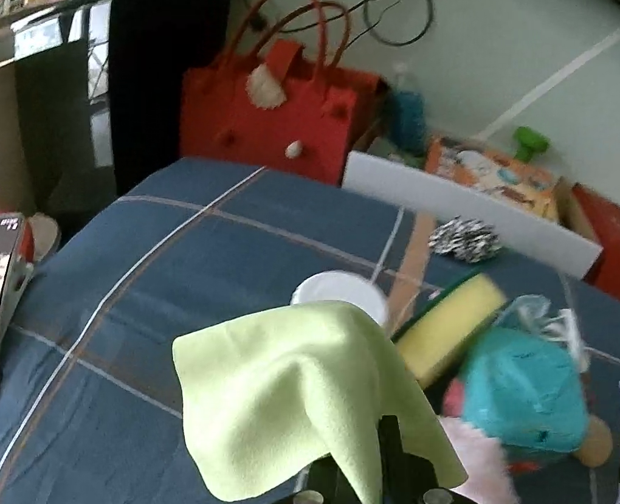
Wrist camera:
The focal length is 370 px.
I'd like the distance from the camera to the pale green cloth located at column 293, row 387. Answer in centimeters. 10.1 centimeters
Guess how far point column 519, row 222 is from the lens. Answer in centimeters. 47.5 centimeters
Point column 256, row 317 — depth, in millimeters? 122 millimeters
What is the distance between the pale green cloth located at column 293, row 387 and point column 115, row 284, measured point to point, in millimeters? 265 millimeters
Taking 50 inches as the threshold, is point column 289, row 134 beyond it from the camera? no
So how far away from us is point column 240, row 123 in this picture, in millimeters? 566 millimeters
